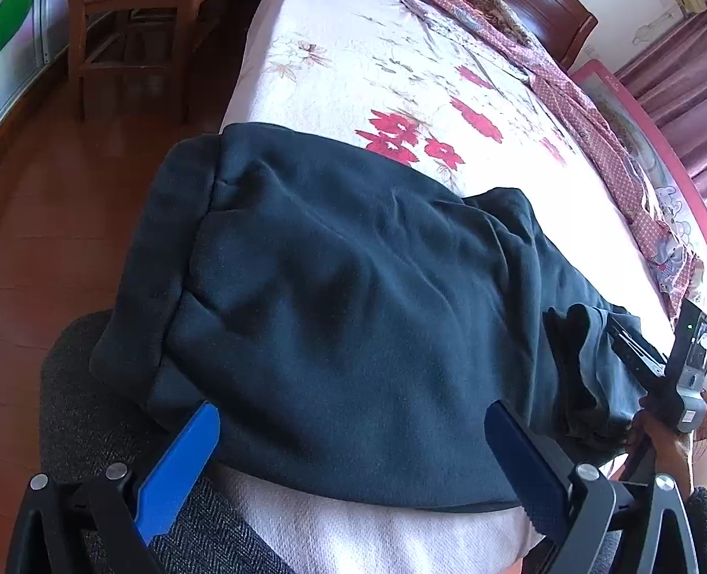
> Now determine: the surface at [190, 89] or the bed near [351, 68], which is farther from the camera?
The surface at [190, 89]
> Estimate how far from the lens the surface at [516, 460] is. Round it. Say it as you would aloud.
Eight centimetres
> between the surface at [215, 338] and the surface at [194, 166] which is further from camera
The surface at [194, 166]
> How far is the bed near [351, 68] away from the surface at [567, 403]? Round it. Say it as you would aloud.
Forty-two centimetres
